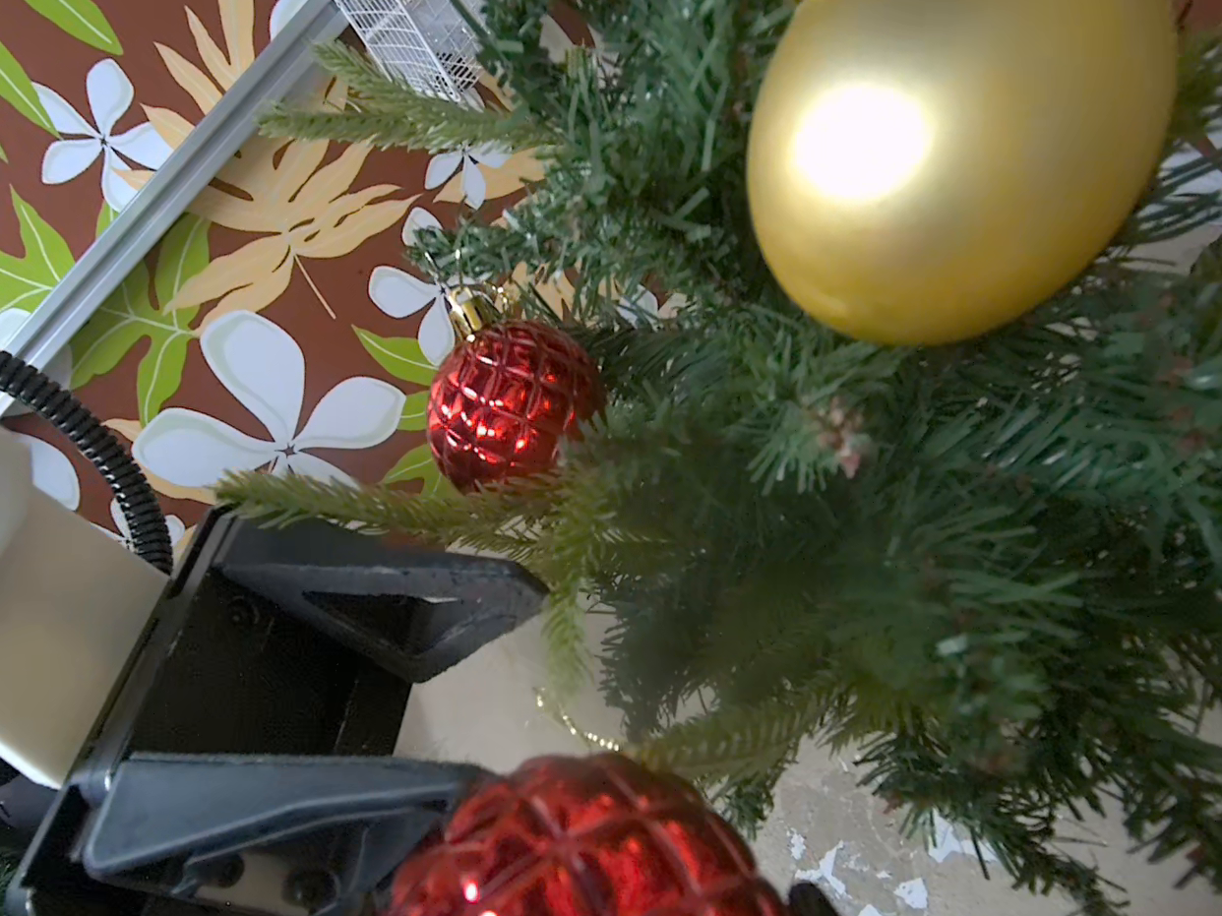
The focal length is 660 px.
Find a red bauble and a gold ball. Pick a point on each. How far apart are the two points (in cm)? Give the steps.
Red bauble: pixel (516, 387), depth ≈ 18.1 cm
Gold ball: pixel (968, 91), depth ≈ 8.6 cm
Offset in the image plane ≈ 6.8 cm
Depth offset = 18.1 − 8.6 = 9.5 cm
Total distance = √(offset in the image plane² + depth offset²) = √(6.8² + 9.5²) = 11.7 cm
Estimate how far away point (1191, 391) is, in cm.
13.1
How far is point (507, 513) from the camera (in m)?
0.173
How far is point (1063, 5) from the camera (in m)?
0.083
